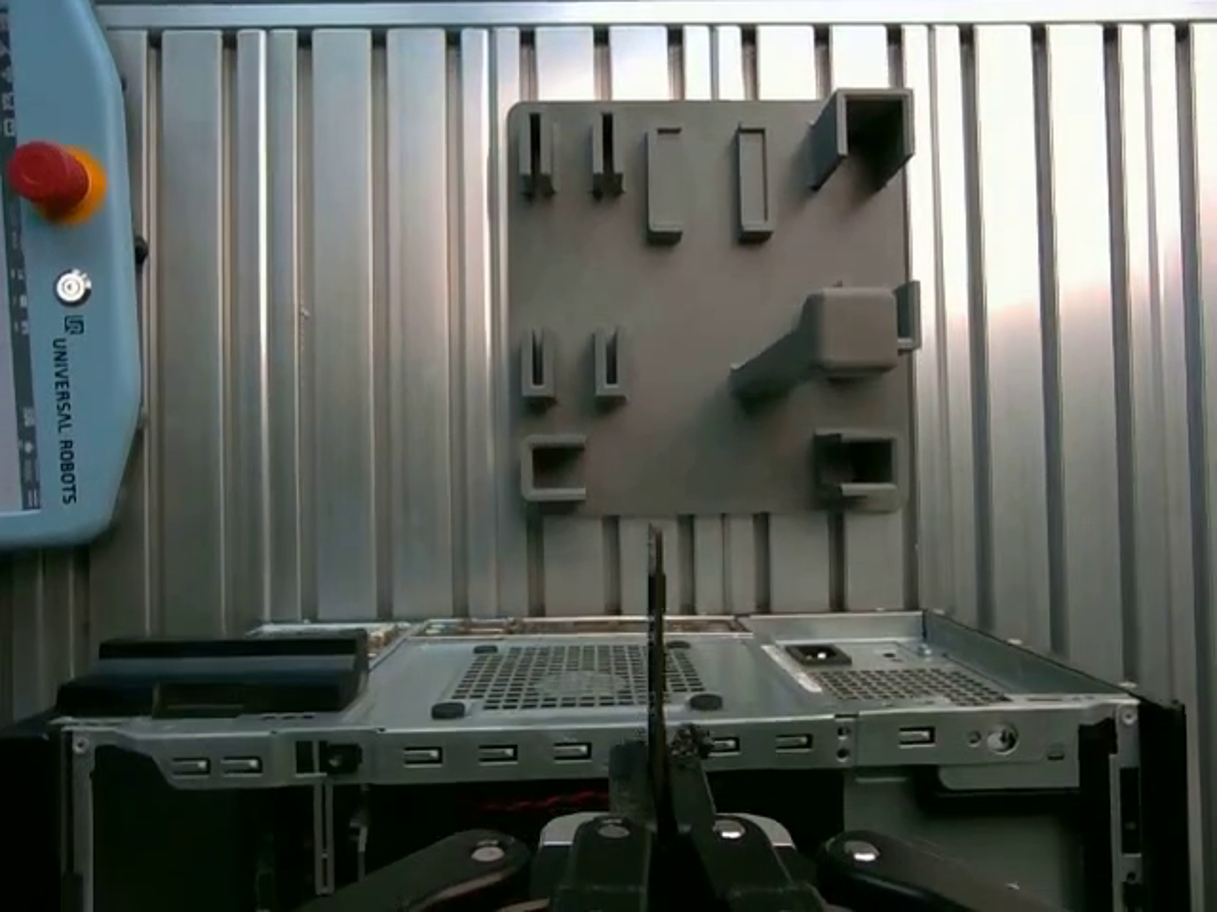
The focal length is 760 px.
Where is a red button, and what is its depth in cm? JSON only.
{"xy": [48, 175], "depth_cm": 33.7}
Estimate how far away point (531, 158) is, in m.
0.374
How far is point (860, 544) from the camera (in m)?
0.395
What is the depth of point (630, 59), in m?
0.398
